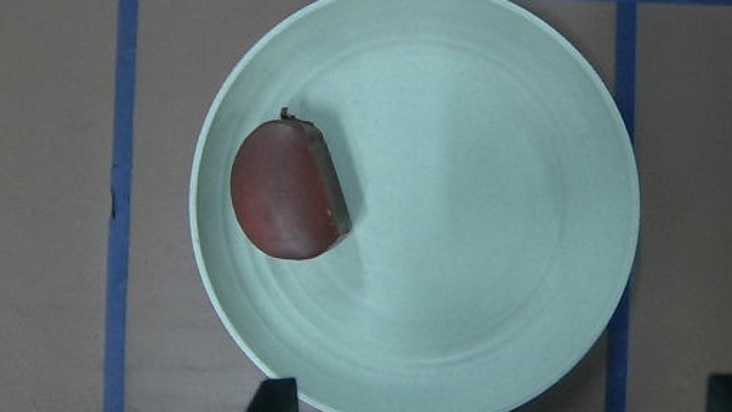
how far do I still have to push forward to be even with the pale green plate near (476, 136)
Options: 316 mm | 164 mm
164 mm
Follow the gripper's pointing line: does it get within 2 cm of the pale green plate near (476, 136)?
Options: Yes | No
No
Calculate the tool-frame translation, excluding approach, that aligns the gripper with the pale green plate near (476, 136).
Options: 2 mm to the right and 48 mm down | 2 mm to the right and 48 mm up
2 mm to the right and 48 mm up
